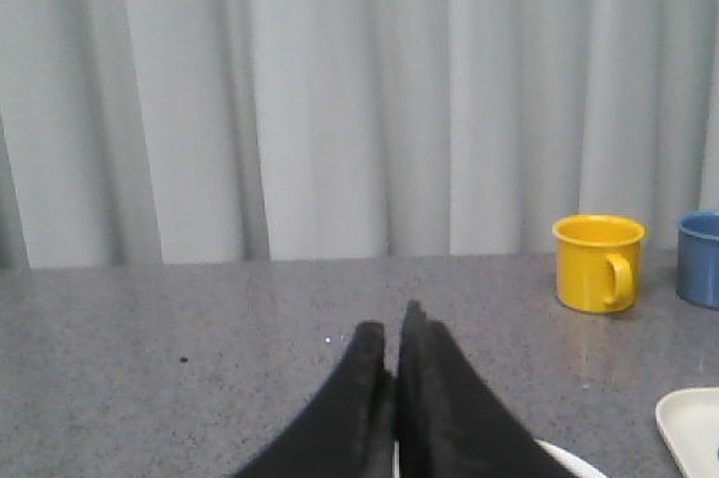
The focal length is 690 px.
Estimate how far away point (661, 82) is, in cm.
70.3
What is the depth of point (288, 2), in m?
0.676
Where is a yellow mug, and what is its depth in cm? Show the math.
Pixel: (596, 269)
Edge pixels: (598, 215), (598, 313)
Span in the image = 313 - 215 = 98 px
Actual span ≈ 9.2 cm
Distance = focal length × actual span / span in the image = 690 × 9.2 / 98 = 64.8 cm
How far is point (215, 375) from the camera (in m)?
0.539
